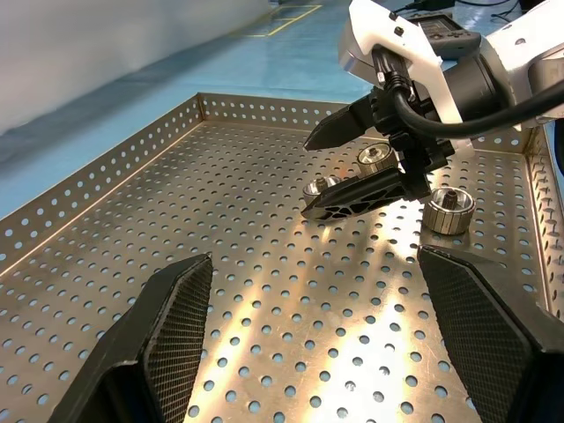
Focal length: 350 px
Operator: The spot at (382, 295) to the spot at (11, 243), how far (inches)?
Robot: 11.4 in
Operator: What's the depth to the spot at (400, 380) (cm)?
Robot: 18.0 cm
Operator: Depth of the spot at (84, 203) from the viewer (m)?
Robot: 0.324 m
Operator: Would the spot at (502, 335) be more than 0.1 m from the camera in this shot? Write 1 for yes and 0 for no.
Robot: 0
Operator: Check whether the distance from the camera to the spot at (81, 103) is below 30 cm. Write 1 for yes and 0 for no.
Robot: 0
